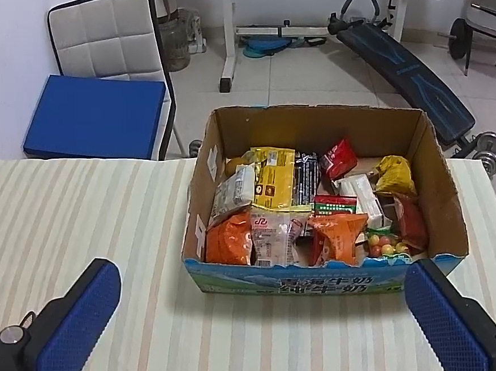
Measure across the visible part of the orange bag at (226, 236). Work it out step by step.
Real size ~ 5.9 cm
Edge pixels: (206, 235), (251, 238)
Size in the image = sqrt((251 - 206)**2 + (238 - 235)**2) = 45 px
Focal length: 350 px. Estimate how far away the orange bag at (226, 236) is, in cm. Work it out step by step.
Distance = focal length * real size / size in the image = 350 * 5.9 / 45 = 45.9 cm
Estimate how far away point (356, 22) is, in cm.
186.2
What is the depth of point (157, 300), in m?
0.430
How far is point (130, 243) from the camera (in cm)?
48.7
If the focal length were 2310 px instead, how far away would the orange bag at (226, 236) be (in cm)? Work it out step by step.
Distance = focal length * real size / size in the image = 2310 * 5.9 / 45 = 302.9 cm
